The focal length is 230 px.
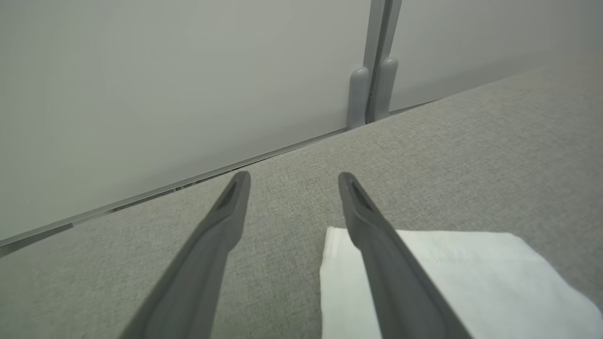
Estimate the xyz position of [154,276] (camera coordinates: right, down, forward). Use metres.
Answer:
(-0.102, 0.080, 0.156)

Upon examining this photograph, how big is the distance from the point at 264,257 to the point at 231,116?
1.113ft

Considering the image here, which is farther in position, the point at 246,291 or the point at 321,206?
the point at 321,206

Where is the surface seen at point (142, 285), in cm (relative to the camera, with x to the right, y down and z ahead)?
(-10.9, 8.6, 15.4)

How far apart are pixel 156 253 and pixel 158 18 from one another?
29.0 cm

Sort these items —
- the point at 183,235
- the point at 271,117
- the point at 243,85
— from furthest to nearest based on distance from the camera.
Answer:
1. the point at 271,117
2. the point at 243,85
3. the point at 183,235

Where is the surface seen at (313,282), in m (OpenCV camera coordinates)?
(0.007, 0.074, 0.138)

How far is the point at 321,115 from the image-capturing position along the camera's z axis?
19.98 inches

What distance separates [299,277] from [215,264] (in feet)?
0.284

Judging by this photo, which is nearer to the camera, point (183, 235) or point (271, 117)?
point (183, 235)

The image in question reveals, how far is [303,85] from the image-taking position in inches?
17.52

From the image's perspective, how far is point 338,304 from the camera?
0.424ft

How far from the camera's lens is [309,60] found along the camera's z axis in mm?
409

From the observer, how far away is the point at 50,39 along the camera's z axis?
0.265m

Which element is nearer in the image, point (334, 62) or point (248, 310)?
point (248, 310)

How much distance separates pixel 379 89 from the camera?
48.2 cm

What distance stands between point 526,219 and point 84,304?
0.305m

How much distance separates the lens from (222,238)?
0.072 m

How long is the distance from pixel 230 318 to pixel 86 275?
12.8cm

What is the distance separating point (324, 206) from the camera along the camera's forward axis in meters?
0.173

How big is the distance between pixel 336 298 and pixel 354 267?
2.1 cm

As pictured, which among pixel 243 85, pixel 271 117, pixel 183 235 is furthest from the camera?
pixel 271 117

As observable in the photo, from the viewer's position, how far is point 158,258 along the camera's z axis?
0.542 ft
